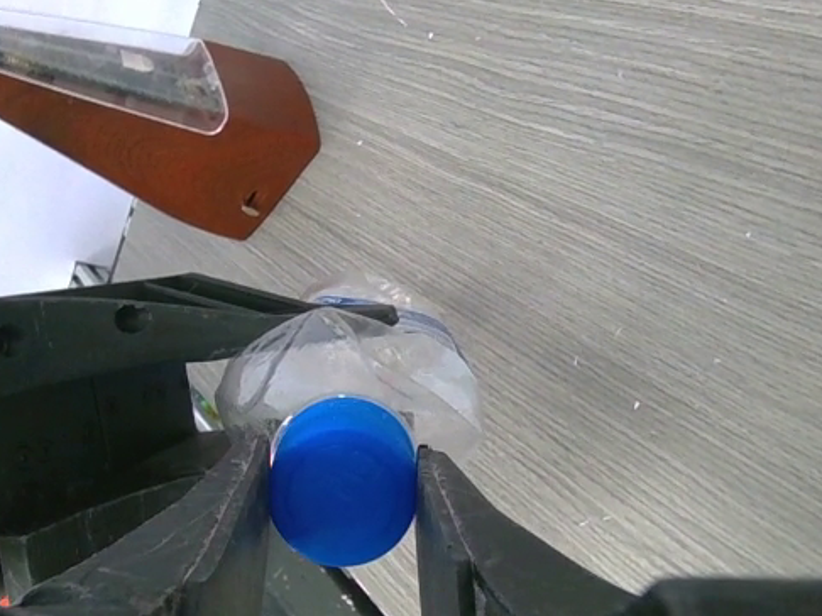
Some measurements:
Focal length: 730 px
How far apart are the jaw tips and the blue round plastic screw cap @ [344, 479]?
Approx. 1.4 cm
